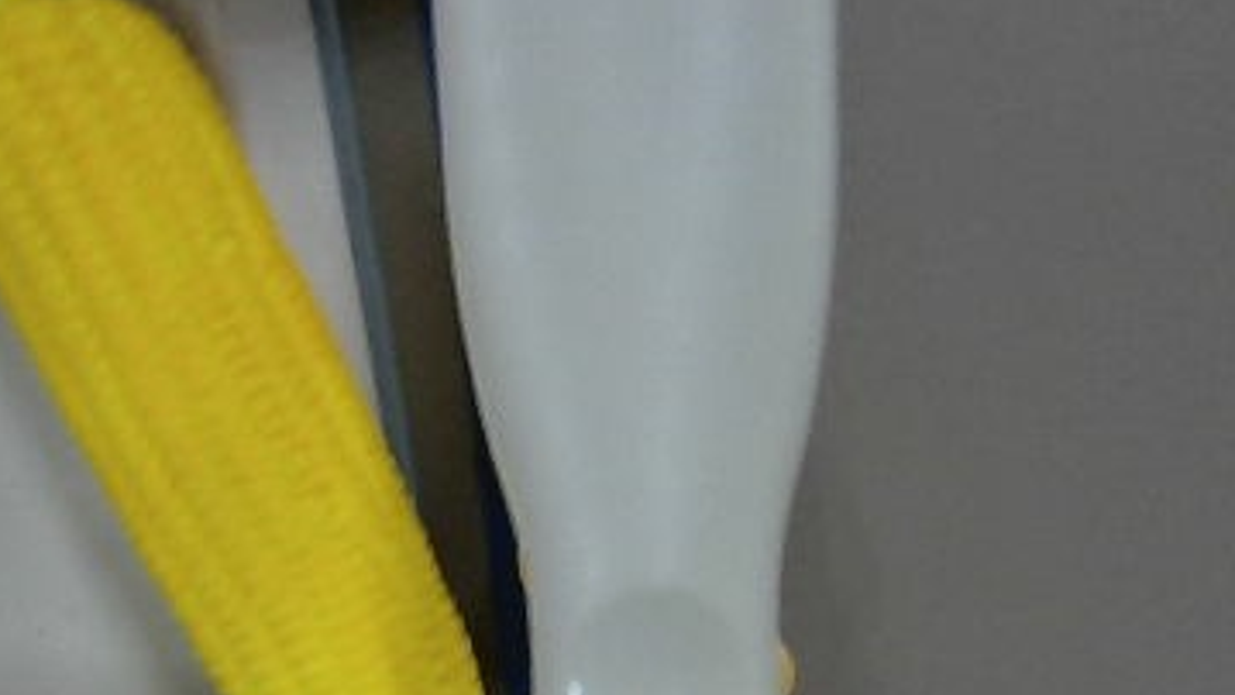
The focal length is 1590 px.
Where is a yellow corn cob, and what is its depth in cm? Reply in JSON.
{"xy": [101, 190], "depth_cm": 27.1}
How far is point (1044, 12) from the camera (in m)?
0.291
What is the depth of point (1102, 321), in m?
0.295
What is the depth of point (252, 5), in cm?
30.8
